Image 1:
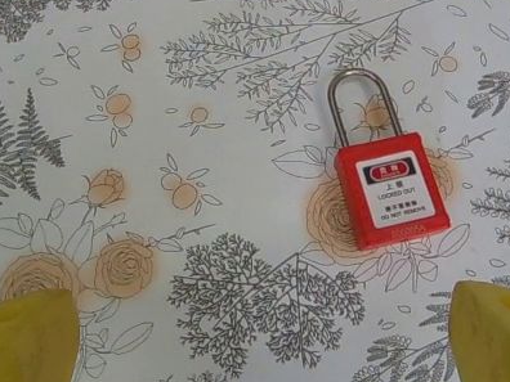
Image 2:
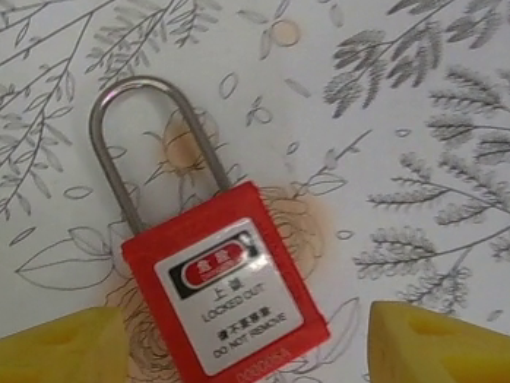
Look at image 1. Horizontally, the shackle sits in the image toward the right.
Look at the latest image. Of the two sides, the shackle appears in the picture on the left.
